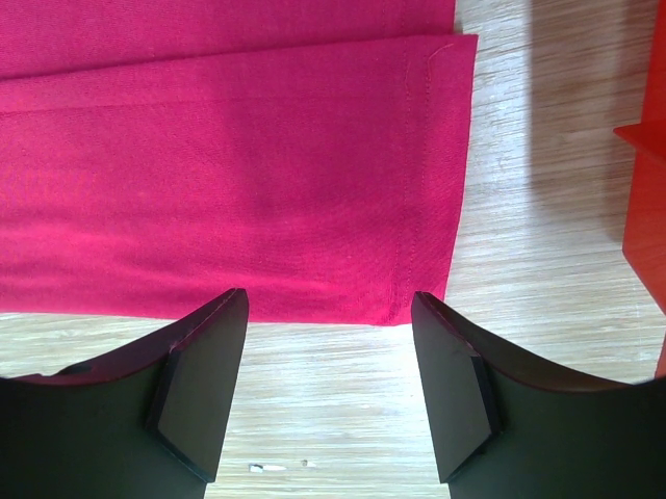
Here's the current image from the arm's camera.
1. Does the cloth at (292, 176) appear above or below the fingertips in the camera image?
above
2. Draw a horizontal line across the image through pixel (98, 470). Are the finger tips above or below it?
above
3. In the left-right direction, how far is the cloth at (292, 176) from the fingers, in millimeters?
left: 15 mm
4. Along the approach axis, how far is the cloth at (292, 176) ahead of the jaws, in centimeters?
4.9 cm
